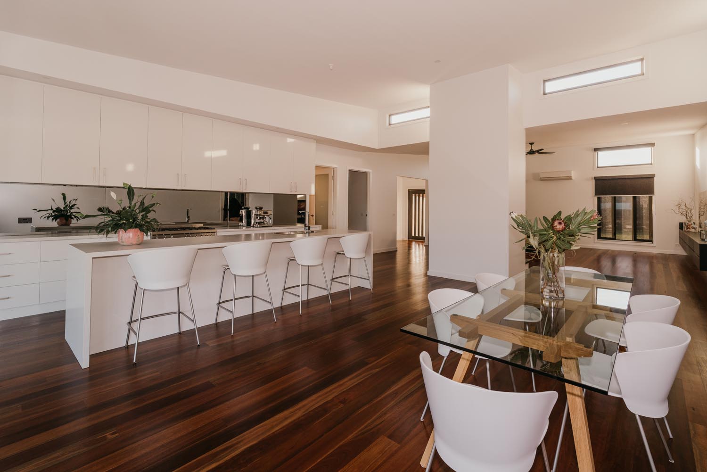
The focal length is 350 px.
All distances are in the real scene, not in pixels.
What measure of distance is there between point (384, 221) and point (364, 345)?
21.6 feet

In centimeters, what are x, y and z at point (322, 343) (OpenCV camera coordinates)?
(-28, 98, 321)

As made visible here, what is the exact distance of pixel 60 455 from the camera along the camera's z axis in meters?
1.74

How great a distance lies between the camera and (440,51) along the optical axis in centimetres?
476

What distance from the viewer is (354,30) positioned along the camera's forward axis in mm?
4129

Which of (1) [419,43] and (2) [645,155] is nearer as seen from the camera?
(1) [419,43]

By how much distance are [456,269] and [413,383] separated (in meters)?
3.85

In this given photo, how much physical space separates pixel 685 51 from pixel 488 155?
2.69 metres

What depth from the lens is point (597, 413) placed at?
2.15 m

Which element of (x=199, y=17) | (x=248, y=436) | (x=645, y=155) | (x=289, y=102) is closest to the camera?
(x=248, y=436)

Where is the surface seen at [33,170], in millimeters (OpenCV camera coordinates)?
(-3739, -765, 4074)

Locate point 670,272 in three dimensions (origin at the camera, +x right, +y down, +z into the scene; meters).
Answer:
(5.97, 0.69, 6.59)

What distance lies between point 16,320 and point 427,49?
228 inches

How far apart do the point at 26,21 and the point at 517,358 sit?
17.5ft

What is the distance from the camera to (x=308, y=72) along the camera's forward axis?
5.34 meters

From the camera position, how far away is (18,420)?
2012mm

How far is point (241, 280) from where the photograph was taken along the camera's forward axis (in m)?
3.95

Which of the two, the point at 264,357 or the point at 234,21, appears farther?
the point at 234,21

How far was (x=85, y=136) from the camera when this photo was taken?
4.41 metres

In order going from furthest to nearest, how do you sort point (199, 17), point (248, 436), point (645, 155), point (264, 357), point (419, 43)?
point (645, 155), point (419, 43), point (199, 17), point (264, 357), point (248, 436)

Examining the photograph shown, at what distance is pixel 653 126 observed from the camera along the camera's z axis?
22.7 ft

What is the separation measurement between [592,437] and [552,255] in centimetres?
103
